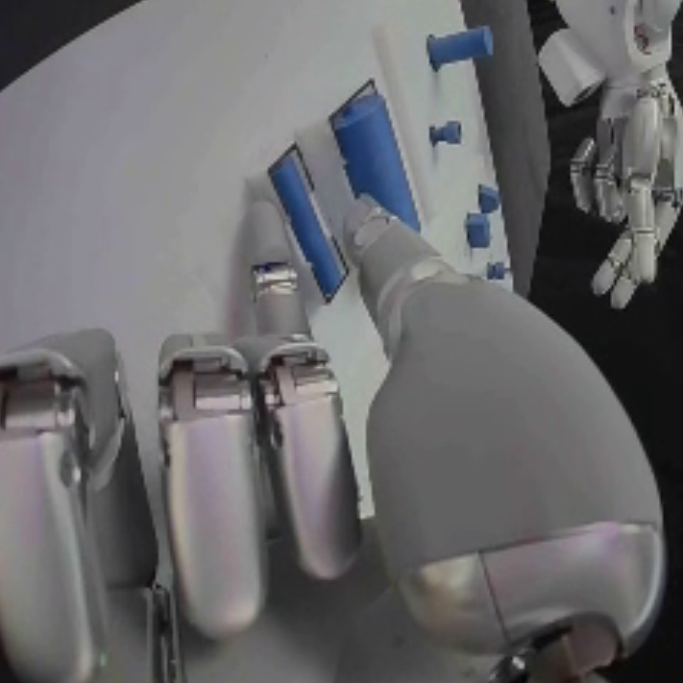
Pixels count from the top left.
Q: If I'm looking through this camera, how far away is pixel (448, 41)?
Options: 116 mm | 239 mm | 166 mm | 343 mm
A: 239 mm
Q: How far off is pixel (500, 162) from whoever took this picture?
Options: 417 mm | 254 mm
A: 417 mm
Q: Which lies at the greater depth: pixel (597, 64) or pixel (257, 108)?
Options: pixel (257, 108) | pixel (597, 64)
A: pixel (597, 64)
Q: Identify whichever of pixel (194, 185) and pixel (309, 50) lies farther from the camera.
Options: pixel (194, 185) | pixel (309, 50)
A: pixel (309, 50)
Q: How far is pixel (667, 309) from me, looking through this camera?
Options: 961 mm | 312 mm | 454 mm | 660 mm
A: 660 mm
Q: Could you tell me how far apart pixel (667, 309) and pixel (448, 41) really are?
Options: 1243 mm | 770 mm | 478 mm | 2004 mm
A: 770 mm
